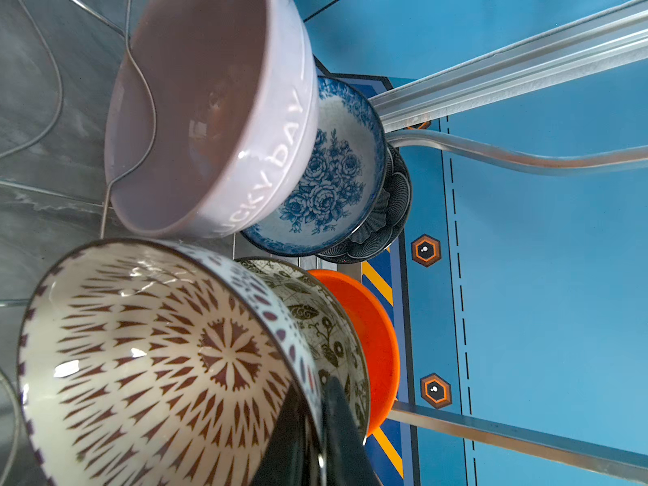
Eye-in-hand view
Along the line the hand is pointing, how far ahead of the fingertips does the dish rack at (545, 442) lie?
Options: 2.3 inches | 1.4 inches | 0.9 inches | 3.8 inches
2.3 inches
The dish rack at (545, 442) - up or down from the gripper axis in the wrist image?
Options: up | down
down
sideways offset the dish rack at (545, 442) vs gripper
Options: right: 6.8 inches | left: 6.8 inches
right: 6.8 inches
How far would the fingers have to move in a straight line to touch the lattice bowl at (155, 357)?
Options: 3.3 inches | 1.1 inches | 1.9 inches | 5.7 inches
3.3 inches
